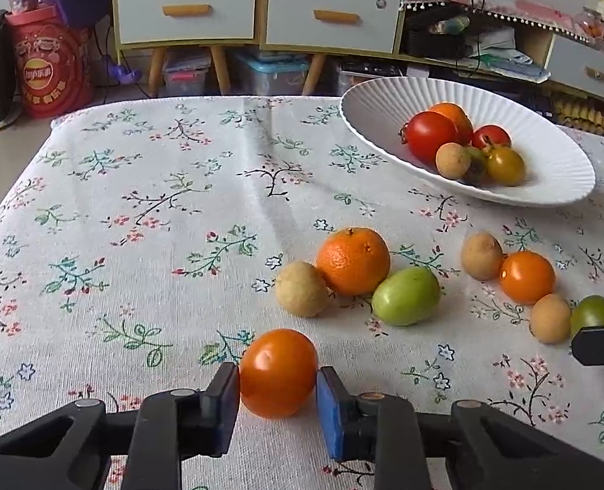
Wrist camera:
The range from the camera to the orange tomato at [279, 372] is 14.5cm.
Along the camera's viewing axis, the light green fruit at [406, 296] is 20.4cm out.
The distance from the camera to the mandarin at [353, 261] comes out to 21.0cm.
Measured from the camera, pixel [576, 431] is 17.0cm away.
